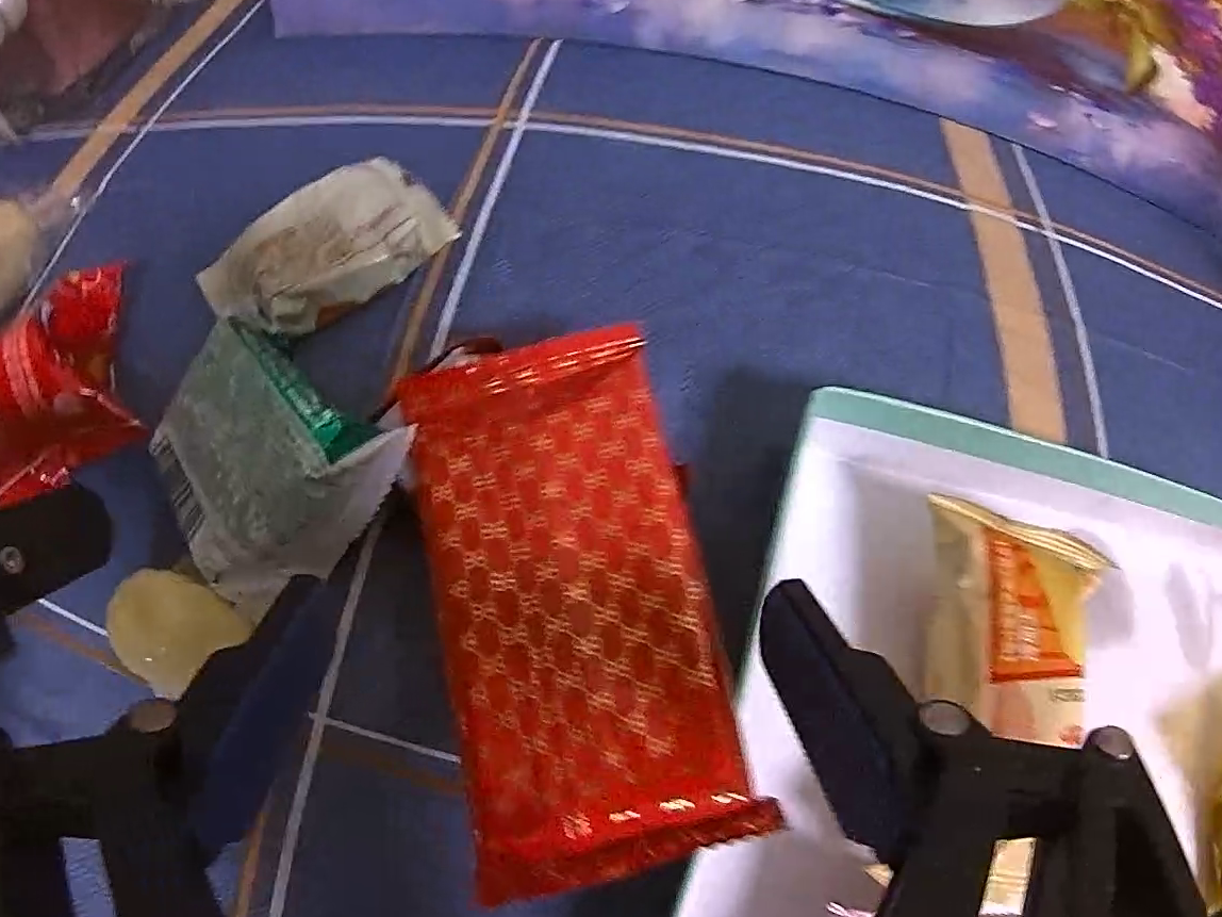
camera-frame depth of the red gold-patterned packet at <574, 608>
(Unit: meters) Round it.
0.13 meters
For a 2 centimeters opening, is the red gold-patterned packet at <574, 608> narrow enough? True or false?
false
